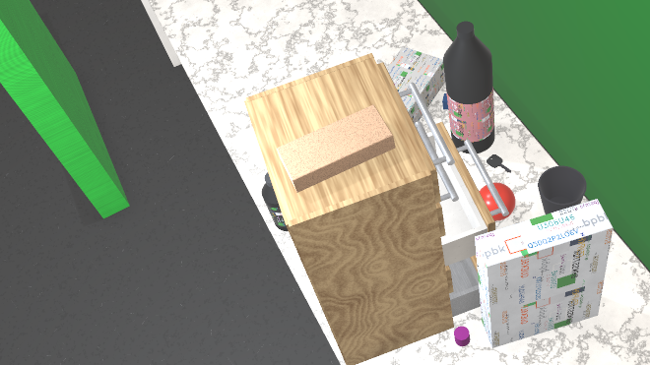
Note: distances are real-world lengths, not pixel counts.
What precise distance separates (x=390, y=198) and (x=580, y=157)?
4.011ft

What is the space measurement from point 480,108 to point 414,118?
19.1cm

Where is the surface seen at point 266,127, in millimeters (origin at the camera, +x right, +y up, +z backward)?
(-83, 78, -1192)

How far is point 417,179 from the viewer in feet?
3.578

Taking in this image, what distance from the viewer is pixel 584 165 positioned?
2.175 m

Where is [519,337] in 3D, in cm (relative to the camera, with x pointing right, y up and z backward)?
(33.4, -26.7, -142.3)

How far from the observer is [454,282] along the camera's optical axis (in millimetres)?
1503

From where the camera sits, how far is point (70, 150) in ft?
7.475

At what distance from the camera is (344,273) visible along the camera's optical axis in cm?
121.5

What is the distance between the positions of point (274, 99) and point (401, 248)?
0.284 metres

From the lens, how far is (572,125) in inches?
83.72

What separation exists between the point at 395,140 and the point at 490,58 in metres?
0.446

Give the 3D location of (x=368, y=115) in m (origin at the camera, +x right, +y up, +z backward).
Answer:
(0.059, 0.091, -1.130)

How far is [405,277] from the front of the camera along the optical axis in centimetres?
128.0

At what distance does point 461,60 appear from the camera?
147.5cm

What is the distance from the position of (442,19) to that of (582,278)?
5.027 ft

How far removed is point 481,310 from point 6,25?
127.5 centimetres

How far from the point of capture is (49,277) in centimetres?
244.4

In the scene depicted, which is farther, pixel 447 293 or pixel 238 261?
pixel 238 261
